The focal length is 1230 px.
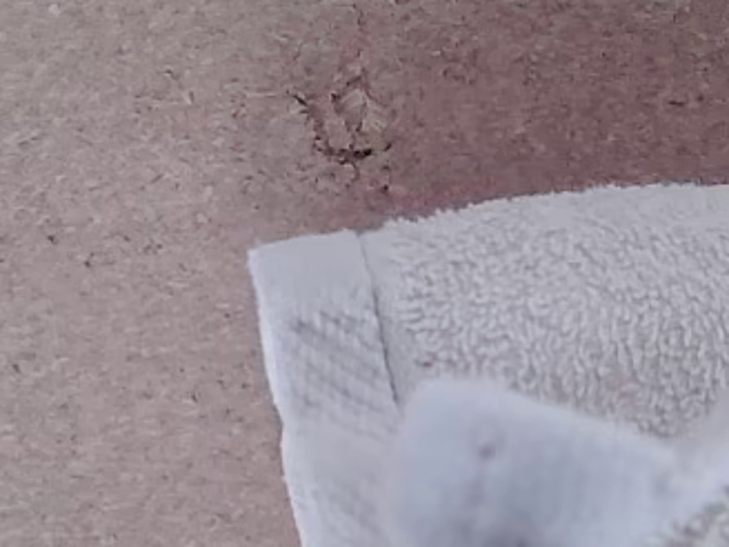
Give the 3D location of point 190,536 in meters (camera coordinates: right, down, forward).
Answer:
(-0.029, 0.042, 0.193)

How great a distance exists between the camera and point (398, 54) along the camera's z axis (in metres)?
0.183

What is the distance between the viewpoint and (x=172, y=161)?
184 mm

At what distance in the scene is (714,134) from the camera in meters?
0.186

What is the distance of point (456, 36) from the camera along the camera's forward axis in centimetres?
18.3

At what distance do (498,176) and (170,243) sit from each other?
51 millimetres

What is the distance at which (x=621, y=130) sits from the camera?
186 mm

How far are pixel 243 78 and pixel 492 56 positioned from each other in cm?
3.8

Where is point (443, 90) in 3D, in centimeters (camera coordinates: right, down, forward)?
(1.2, -2.8, 18.4)

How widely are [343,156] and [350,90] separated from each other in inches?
0.41

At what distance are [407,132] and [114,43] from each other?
4.8 centimetres

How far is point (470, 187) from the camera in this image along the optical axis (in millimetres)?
186

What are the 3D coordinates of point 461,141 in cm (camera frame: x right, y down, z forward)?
(1.4, -2.0, 18.5)

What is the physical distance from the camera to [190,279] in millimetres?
187

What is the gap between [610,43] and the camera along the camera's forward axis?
0.184 metres

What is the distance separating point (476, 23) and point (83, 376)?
3.22 inches

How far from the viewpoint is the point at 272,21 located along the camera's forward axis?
0.594 ft
